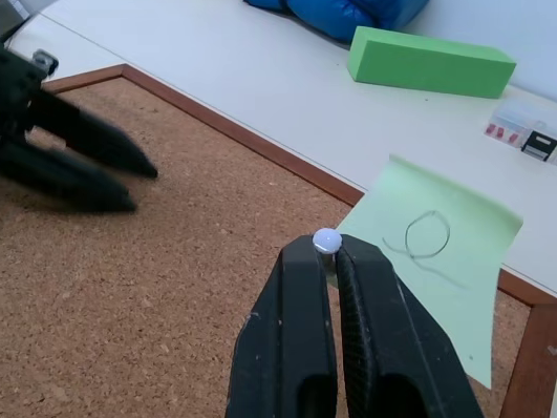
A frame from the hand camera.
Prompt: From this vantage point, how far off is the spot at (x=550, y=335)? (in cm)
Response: 21.0 cm.

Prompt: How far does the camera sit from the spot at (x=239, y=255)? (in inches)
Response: 8.6 in.

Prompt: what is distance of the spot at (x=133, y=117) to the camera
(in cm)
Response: 30.7 cm.

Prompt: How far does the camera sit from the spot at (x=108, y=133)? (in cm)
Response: 24.0 cm.

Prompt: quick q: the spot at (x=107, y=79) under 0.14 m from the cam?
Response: No.

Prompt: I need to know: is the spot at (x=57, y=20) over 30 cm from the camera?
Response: Yes.

